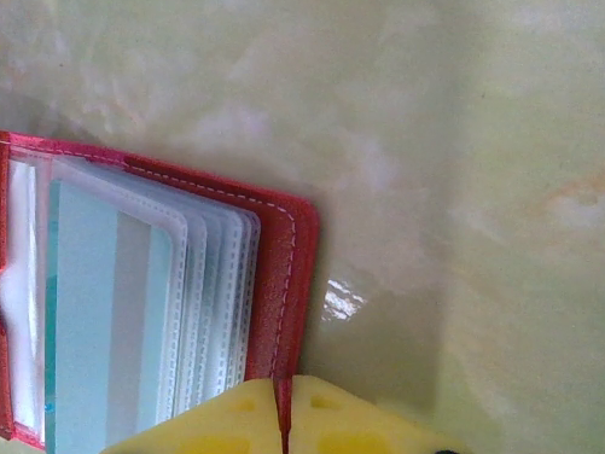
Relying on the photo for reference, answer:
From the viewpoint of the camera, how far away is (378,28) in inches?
3.17

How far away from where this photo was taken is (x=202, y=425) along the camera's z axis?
0.072m

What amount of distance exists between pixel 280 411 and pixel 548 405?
1.63 inches

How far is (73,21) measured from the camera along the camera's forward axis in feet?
0.415

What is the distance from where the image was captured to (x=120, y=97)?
0.120 meters

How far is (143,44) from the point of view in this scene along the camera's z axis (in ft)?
0.369

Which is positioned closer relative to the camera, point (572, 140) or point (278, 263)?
point (572, 140)

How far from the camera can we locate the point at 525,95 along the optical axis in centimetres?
7.0

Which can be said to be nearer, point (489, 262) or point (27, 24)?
point (489, 262)

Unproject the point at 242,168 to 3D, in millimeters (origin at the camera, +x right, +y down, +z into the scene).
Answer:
(-13, -13, 100)

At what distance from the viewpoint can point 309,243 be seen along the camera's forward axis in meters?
0.091

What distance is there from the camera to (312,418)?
0.075 metres

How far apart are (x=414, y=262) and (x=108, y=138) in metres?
0.089

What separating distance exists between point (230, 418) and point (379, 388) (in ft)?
0.098

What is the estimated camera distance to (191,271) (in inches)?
3.63

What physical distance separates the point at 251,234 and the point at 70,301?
0.058 meters

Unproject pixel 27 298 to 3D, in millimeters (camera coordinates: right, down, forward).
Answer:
(-80, 21, 131)

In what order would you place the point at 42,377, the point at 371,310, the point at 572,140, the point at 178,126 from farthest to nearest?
the point at 42,377
the point at 178,126
the point at 371,310
the point at 572,140

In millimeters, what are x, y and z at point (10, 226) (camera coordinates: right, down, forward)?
(-84, 0, 130)

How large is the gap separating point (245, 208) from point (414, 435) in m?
0.051

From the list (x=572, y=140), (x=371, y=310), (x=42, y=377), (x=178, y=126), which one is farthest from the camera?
(x=42, y=377)

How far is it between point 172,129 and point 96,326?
51mm

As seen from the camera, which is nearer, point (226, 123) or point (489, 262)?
point (489, 262)
